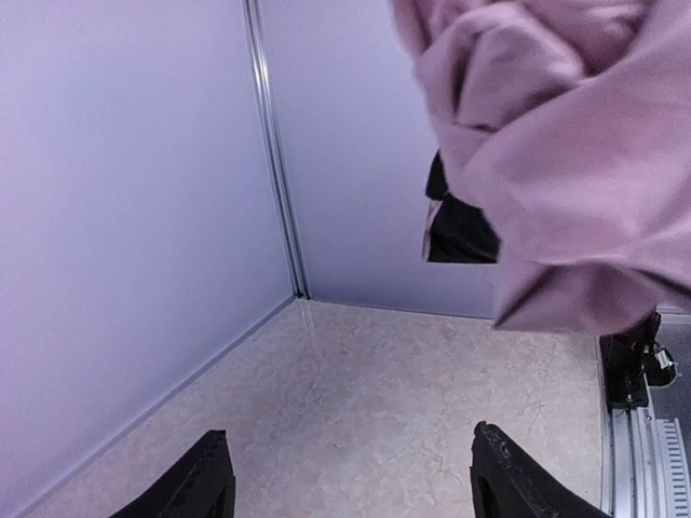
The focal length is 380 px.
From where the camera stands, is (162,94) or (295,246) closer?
(162,94)

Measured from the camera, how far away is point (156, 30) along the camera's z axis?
23.20 inches

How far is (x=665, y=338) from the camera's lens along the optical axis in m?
0.537

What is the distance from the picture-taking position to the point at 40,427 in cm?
43.3

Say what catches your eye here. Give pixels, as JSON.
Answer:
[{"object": "cloth", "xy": [551, 162]}]

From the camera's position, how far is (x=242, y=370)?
2.307ft

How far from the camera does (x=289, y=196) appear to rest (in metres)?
0.970

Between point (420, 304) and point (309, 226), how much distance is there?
1.132ft

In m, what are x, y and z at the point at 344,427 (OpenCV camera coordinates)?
(-0.003, 0.250, 0.531)

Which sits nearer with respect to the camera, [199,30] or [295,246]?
[199,30]

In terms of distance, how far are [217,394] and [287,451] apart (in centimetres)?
21.0

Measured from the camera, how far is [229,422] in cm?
56.6

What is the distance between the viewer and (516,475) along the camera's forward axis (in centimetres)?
6.6

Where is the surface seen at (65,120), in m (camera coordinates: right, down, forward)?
(-0.455, -0.225, 0.470)

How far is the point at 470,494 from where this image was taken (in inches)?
15.03

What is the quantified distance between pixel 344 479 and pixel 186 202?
581 mm

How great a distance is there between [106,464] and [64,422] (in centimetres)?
10.2

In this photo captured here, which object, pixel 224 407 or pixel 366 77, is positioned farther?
pixel 366 77
